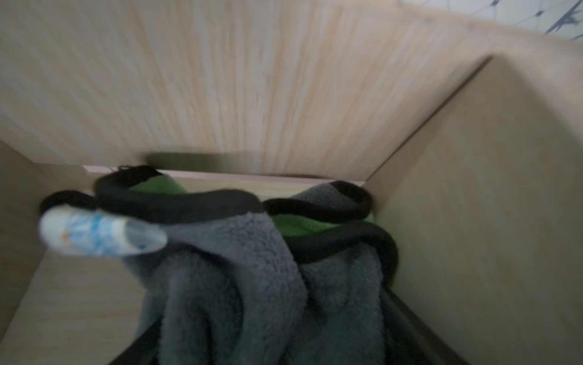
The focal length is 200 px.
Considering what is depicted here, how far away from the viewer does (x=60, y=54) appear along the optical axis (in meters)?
0.06

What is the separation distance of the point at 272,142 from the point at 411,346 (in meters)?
0.08

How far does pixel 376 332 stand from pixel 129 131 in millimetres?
118

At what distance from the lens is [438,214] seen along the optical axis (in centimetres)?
7.4

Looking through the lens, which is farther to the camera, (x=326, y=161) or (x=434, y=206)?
(x=326, y=161)

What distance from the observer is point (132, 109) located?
0.237 feet

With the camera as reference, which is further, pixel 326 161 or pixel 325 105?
pixel 326 161

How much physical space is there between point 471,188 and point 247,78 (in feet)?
0.24

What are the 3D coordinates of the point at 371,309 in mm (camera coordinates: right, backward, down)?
(30, -75, 45)

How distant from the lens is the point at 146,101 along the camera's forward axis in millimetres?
69

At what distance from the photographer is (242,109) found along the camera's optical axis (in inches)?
2.88

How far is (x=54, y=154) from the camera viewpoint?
9.5 centimetres

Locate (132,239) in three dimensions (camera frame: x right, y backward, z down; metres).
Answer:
(-0.049, -0.063, 0.017)

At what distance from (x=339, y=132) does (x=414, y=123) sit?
2.9cm

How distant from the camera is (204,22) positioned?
5.0 cm

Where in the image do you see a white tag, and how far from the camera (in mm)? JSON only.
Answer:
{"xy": [97, 231], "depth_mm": 61}

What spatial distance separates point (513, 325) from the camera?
5.4cm

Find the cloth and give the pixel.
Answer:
(236,268)

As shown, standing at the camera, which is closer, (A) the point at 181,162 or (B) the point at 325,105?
(B) the point at 325,105
